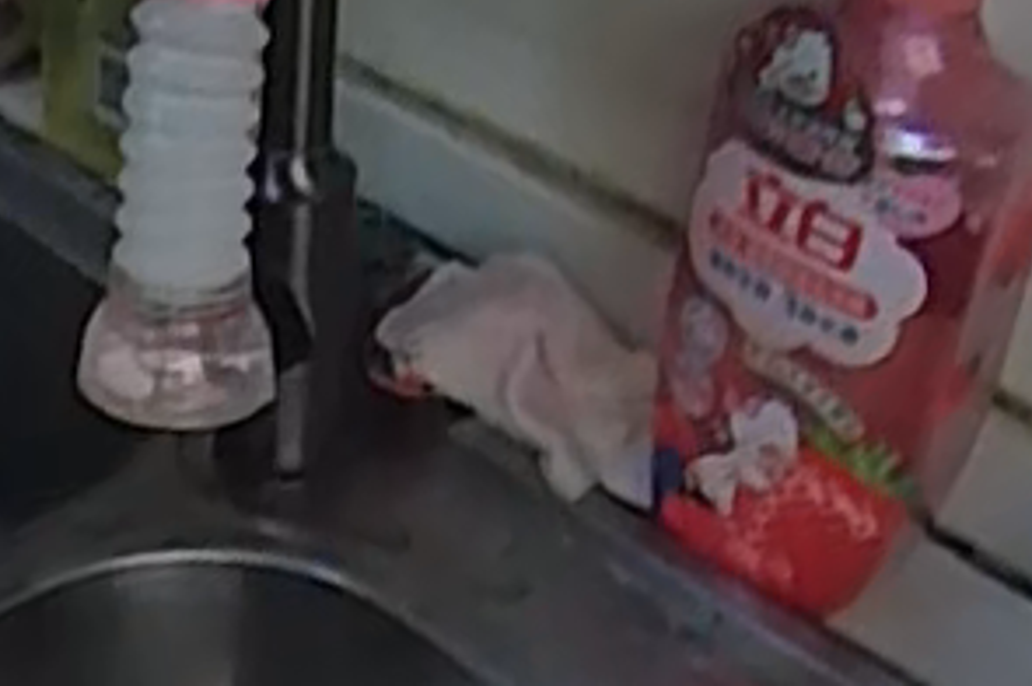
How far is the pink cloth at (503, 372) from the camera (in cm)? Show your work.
Endpoints: (379, 320), (653, 495)
Physical span ~ 11.7 cm
Span in pixels = sqrt((653 - 379)**2 + (495 - 320)**2) = 325 px
Focal length ~ 2010 px
Depth = focal length * physical span / span in pixels = 2010 * 11.7 / 325 = 72.4 cm
